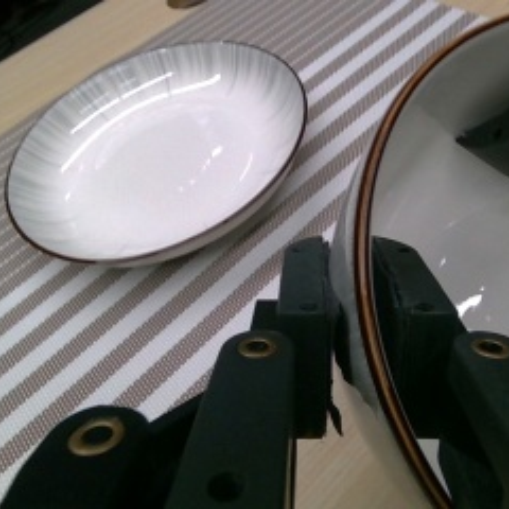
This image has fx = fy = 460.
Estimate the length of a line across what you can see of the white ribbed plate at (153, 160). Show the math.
Actual size ~ 17.6 cm
Edges: (16, 226), (300, 84)
Size in the image = sqrt((300 - 16)**2 + (226 - 84)**2) = 318 px
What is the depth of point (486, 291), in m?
0.14
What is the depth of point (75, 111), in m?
0.31
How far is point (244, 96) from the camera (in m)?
0.31
